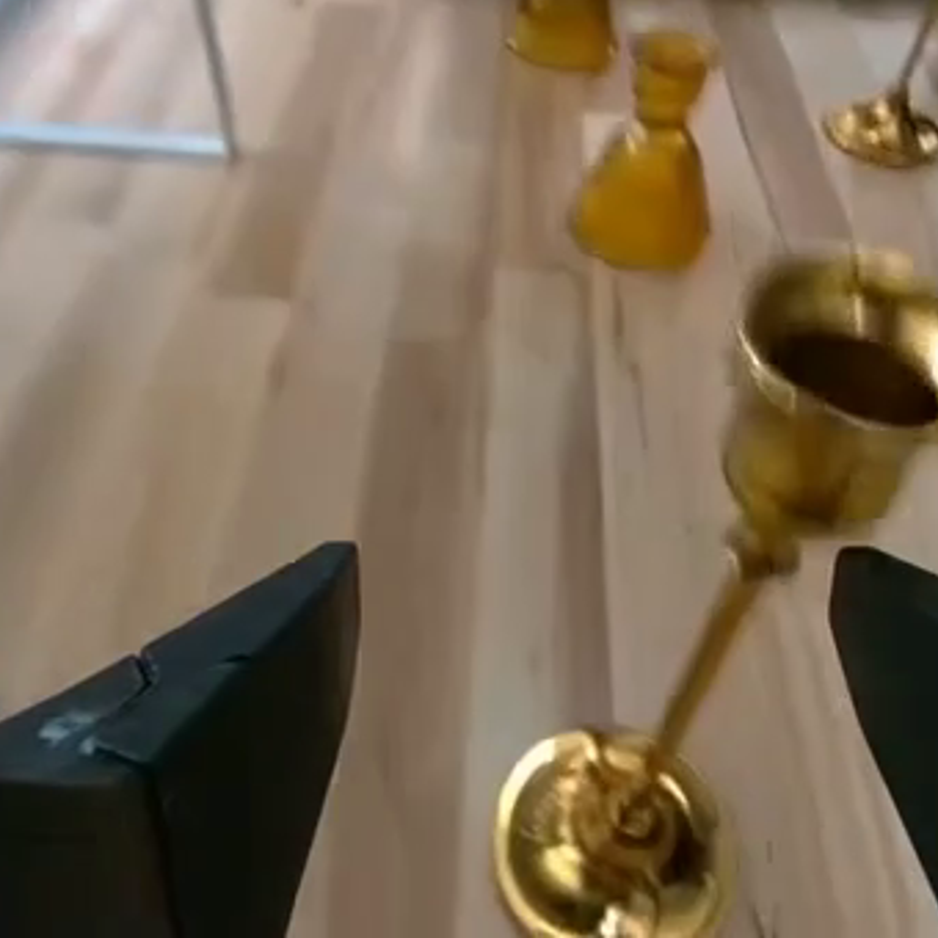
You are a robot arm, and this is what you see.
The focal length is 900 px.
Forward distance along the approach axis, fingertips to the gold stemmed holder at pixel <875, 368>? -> The along-axis distance from the fingertips to the gold stemmed holder at pixel <875, 368> works out to 0.6 cm.
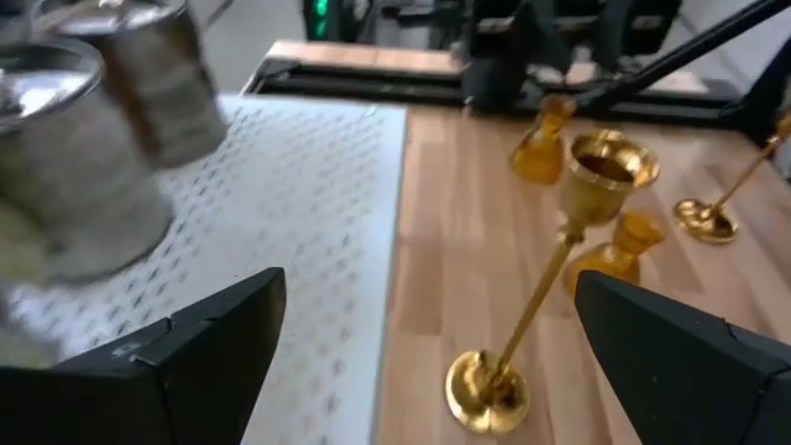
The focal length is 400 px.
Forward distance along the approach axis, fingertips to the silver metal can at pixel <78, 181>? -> The along-axis distance from the fingertips to the silver metal can at pixel <78, 181> works out to 7.3 cm.
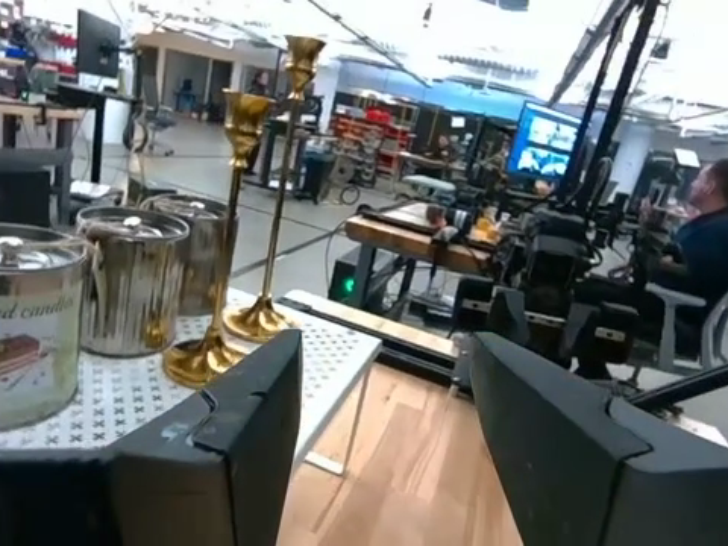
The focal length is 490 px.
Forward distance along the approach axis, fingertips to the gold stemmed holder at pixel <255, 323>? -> The along-axis distance from the fingertips to the gold stemmed holder at pixel <255, 323> works out to 28.7 cm.
